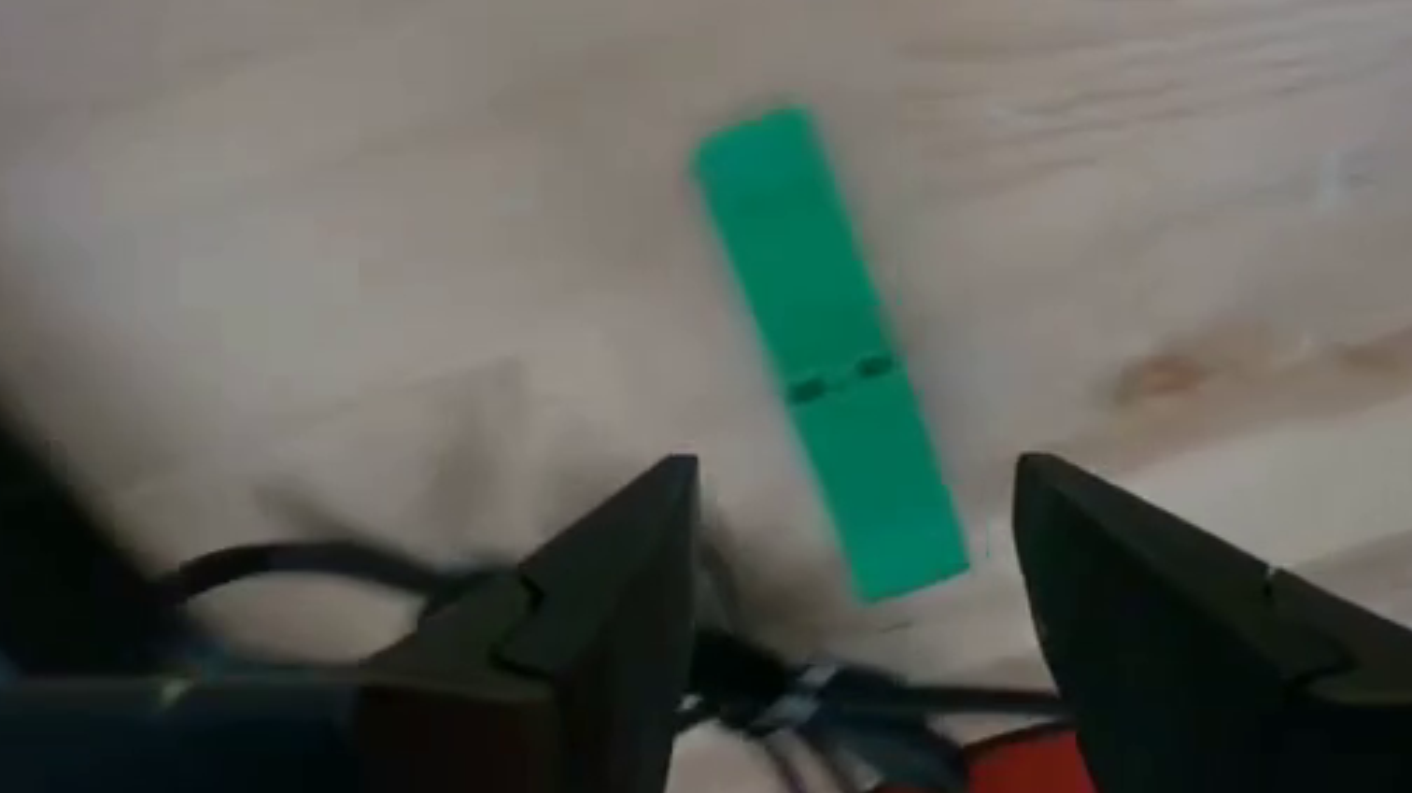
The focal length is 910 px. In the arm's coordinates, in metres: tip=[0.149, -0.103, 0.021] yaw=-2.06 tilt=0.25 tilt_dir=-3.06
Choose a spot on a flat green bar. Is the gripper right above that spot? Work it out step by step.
Flat green bar: pixel (827, 351)
Spot straight below the gripper: (814, 362)
Error right in the picture ≈ 0.003 m
Error up in the picture ≈ 0.001 m
Picture right, in the arm's axes = (cos(yaw), sin(yaw)) = (cos(-2.06), sin(-2.06)) = (-0.470, -0.883)
Picture up, in the arm's axes = (-sin(yaw), cos(yaw)) = (0.883, -0.470)
Move = error right · picture right + error up · picture up = 0.003 · (-0.470, -0.883) + 0.001 · (0.883, -0.470) = (-0.001, -0.003) m
Target = tip + move = (0.149, -0.103) + (-0.001, -0.003) = (0.148, -0.106) m
Distance to move = √((-0.001)² + (-0.003)²) = 0.003 m
Lined up (within 0.02 m)? 0.003 < 0.02, so yes
